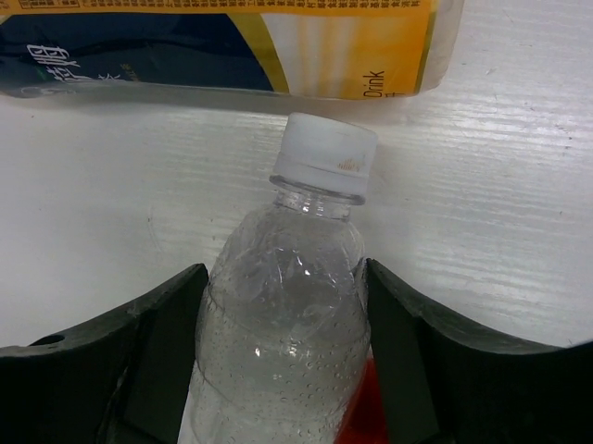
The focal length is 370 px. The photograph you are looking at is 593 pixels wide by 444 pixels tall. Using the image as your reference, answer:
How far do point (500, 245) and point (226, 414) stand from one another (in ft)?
0.417

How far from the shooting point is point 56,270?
0.606 ft

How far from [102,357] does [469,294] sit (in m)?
0.142

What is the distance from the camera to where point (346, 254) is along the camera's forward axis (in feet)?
0.436

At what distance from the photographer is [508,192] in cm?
14.9

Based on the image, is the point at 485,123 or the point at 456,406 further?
the point at 485,123

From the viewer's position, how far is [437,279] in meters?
0.159

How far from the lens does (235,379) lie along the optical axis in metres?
0.124

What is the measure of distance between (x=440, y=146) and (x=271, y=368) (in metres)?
0.108

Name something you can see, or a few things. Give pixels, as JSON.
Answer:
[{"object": "clear white-capped bottle", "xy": [278, 343]}, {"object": "orange-yellow bottle", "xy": [344, 42]}]

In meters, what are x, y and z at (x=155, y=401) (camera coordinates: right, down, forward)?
(-0.038, 0.047, 0.095)

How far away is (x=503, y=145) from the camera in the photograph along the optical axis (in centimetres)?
14.6

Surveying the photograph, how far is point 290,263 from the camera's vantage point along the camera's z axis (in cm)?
12.7

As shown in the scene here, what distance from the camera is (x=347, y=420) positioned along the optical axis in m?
0.139

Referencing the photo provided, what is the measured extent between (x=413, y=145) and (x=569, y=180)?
0.063 meters

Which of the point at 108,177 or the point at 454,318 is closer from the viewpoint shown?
the point at 454,318

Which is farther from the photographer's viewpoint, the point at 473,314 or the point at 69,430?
the point at 473,314

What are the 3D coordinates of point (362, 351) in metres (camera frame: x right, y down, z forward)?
(0.023, 0.046, 0.132)
